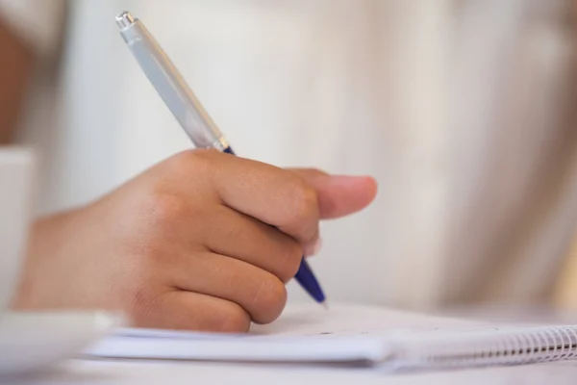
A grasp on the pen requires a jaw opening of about 0.4 in.
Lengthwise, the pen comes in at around 5.3 in.
